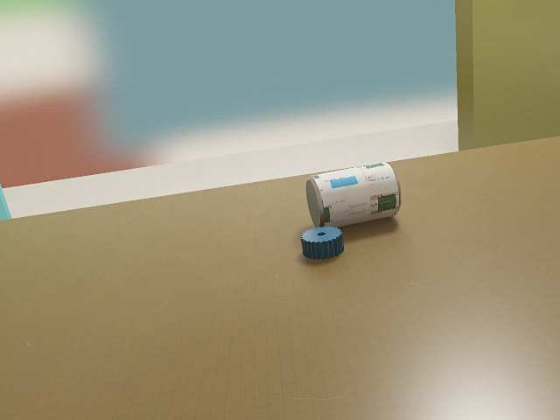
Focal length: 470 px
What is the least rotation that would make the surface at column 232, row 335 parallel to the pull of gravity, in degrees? 90
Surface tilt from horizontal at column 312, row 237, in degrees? 1
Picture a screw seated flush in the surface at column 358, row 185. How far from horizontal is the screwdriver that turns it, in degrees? 38
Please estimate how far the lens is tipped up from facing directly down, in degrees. 72
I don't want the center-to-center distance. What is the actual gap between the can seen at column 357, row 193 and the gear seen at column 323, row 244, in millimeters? 16
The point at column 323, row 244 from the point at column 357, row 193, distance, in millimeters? 95
